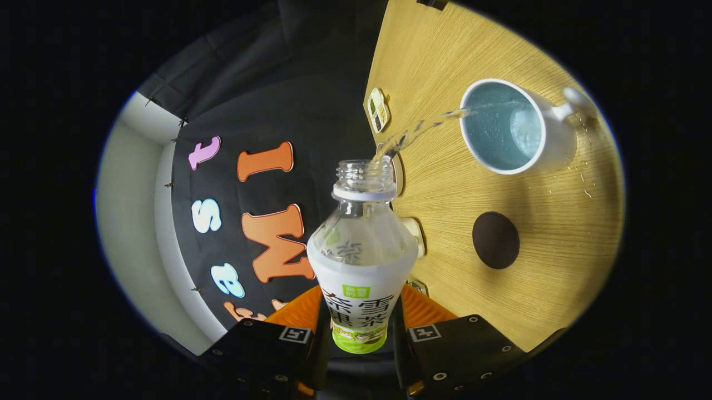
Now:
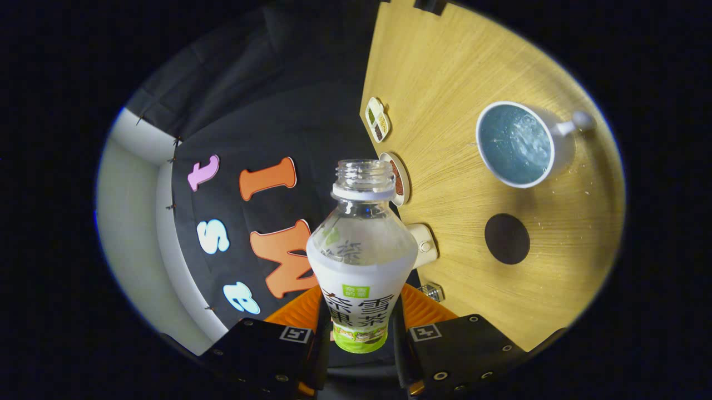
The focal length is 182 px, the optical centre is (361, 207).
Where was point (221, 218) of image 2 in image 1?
[216, 198]
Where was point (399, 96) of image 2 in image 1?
[399, 87]
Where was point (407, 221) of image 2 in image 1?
[399, 215]
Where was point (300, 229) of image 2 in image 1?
[291, 213]
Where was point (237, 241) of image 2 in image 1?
[229, 221]
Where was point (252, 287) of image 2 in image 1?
[238, 269]
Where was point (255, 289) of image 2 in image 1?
[241, 271]
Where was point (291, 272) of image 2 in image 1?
[278, 257]
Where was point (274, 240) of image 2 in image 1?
[265, 222]
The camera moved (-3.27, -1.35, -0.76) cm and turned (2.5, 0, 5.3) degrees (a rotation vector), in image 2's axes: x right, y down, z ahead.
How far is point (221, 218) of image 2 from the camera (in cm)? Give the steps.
In image 1: (216, 198)
Lens distortion: too large to triangulate
Estimated depth ≈ 73.2 cm
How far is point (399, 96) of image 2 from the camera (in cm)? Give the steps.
In image 1: (399, 87)
Lens distortion: too large to triangulate
Estimated depth ≈ 39.6 cm
